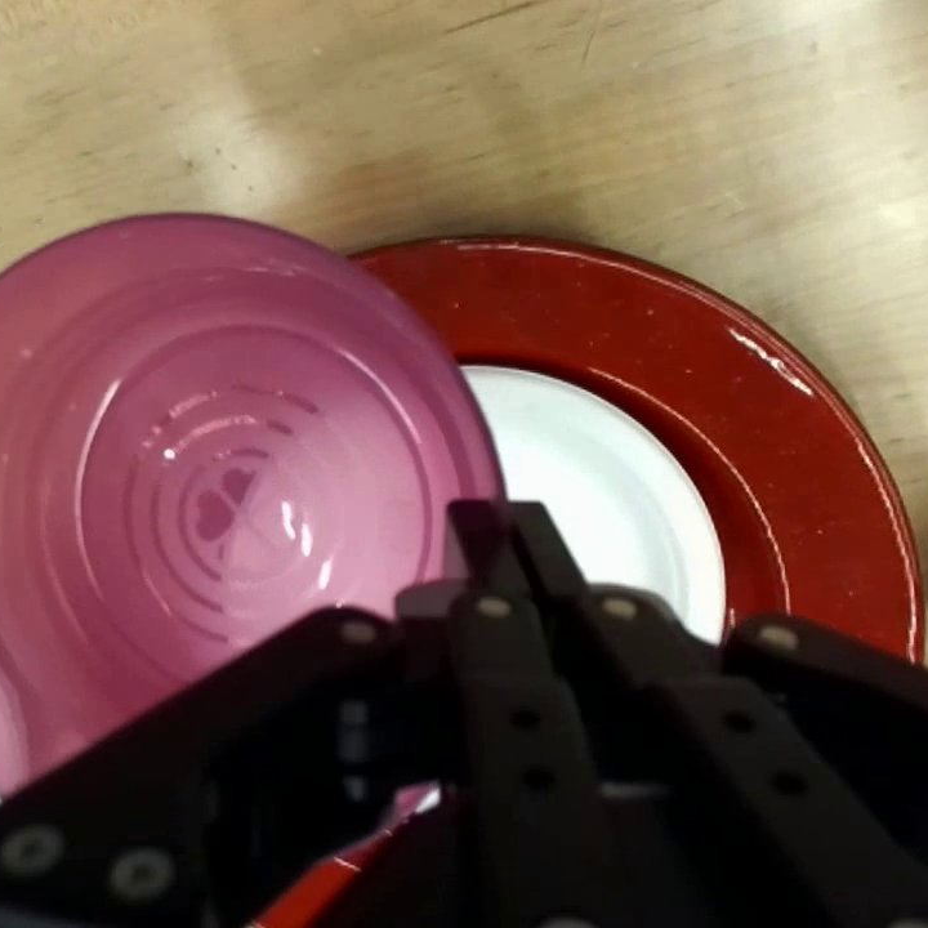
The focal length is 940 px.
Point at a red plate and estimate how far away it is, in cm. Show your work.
Location: (566, 311)
Edges: (507, 237), (921, 643)
Apparent size = √((921 − 507)² + (643 − 237)²) = 580 px
Physical size ≈ 16.5 cm
Depth = focal length × physical size ÷ apparent size = 940 × 16.5 ÷ 580 = 26.7 cm
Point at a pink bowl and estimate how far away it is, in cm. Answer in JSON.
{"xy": [187, 449], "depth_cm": 19.5}
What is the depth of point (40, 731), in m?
0.186
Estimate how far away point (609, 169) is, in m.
0.267
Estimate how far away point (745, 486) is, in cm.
27.1
